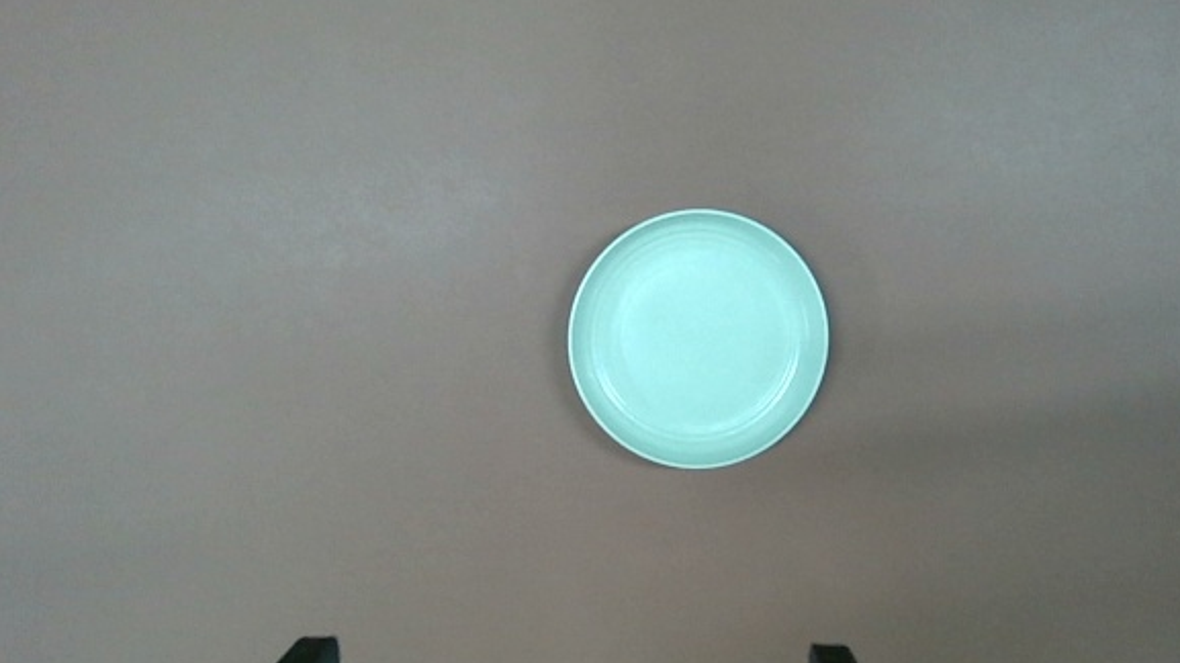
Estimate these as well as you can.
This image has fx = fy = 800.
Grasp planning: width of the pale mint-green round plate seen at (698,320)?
About 0.198 m, judging by the image.
